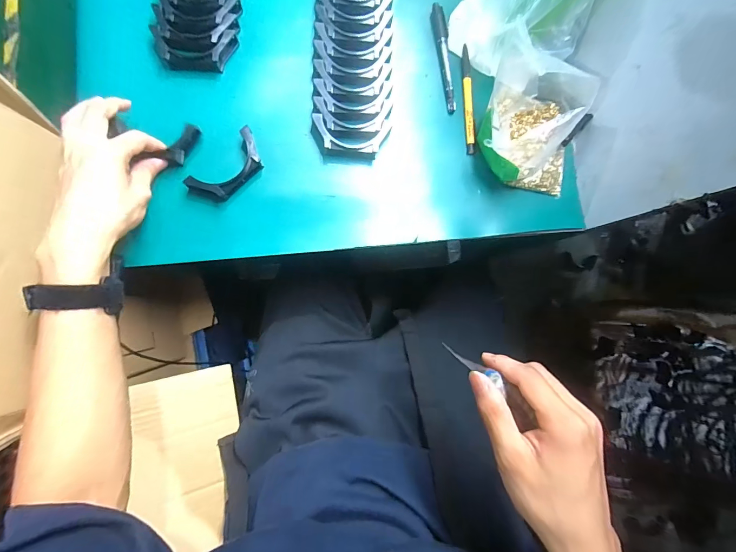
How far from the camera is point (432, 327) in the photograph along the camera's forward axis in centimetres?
58.9

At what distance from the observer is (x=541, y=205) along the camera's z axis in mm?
440

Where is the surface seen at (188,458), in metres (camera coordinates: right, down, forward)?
(-0.228, 0.232, 0.468)

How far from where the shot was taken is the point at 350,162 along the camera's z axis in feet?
1.39

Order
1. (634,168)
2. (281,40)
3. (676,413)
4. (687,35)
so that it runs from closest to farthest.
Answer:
(687,35) < (634,168) < (281,40) < (676,413)

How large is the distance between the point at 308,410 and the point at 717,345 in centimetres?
113.9

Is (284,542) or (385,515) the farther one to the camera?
(385,515)

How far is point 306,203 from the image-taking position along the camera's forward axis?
1.394 ft

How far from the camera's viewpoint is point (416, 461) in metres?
0.42

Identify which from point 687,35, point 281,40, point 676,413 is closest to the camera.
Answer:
point 687,35

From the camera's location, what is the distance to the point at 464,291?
64.6cm

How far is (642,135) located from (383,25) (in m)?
0.31

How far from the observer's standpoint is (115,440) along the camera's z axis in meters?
0.32

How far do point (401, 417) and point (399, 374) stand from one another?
56 mm

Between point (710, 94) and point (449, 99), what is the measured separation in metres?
0.24

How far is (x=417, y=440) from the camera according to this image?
44.3cm

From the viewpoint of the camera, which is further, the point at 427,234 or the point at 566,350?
the point at 566,350

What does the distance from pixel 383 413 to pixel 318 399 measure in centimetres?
8.6

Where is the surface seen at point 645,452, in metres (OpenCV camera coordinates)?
(0.718, 0.454, 0.946)

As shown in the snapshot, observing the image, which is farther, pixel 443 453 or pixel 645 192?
pixel 443 453

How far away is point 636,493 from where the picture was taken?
3.145 feet

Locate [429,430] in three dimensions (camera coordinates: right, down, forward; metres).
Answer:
(0.076, 0.188, 0.448)

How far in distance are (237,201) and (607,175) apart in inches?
16.43
